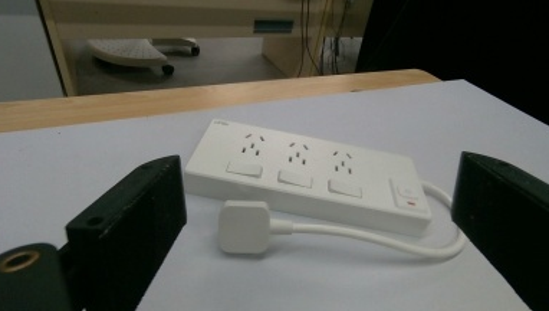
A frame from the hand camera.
[request] Depth of the white power strip at pixel <305, 173> from the viewer (inches)?
[reply] 10.9 inches
[request] At what distance from the camera does pixel <53, 136> appear (inches)?
[reply] 12.0 inches
[request] Estimate the distance that separates the white power strip at pixel <305, 173> and pixel <450, 308>. [inches]
[reply] 5.9 inches
[request] How far is pixel <236, 2> from where the picture was taken (inches)?
[reply] 54.1 inches
[request] Is pixel <76, 38> or pixel <224, 108> the nearer one?
[reply] pixel <224, 108>
[request] Distance of pixel <306, 127> from the lens (inches)?
[reply] 15.1 inches
[request] pixel <121, 131> vs pixel <450, 308>, which is further away
[reply] pixel <121, 131>
[request] How far is pixel <306, 127> away from pixel <121, 131> (inches)?
[reply] 8.1 inches
